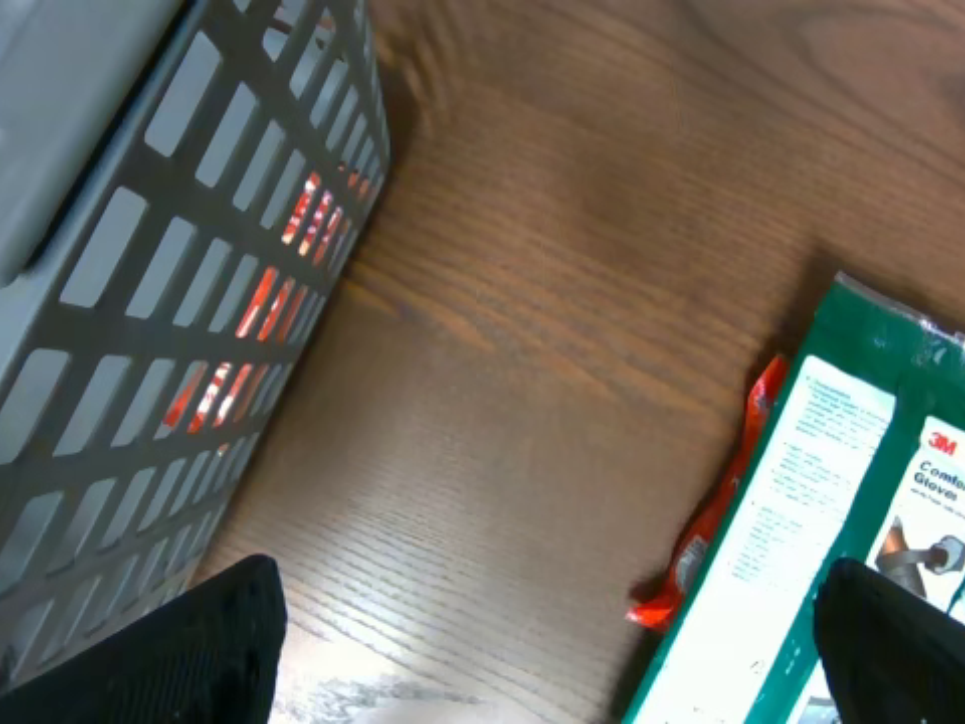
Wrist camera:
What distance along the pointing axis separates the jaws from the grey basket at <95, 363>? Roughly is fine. 6 centimeters.
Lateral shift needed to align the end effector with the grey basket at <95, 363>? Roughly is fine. 10 centimeters left.
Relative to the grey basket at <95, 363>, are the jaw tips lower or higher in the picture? Lower.
